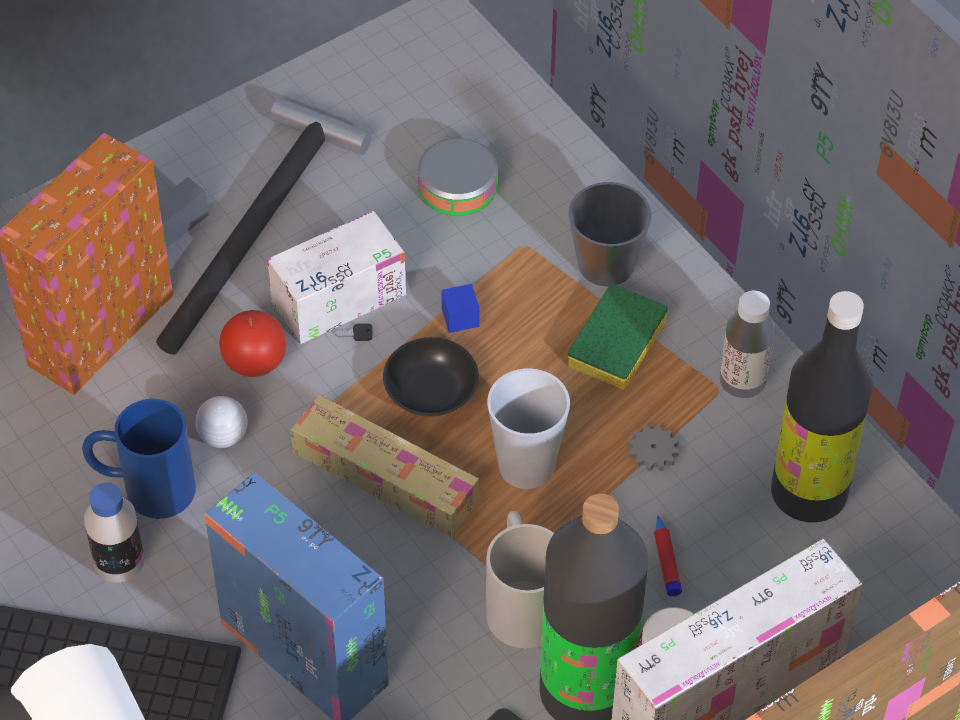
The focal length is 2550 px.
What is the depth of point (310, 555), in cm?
222.9
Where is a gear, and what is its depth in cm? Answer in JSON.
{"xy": [653, 448], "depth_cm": 252.1}
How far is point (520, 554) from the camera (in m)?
2.396
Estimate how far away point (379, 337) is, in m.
2.610
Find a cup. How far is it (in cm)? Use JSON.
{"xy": [608, 231], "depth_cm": 266.9}
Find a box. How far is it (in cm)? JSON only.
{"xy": [299, 598], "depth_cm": 221.4}
